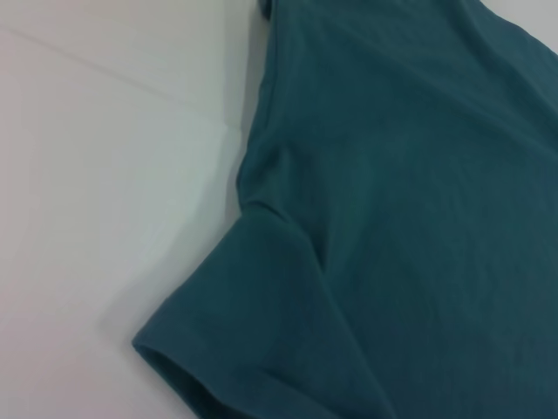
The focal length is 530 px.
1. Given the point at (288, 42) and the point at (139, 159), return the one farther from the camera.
the point at (288, 42)
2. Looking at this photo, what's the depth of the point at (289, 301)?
21.8 cm
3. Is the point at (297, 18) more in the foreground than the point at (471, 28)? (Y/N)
Y
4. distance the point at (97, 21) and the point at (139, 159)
8.6 cm
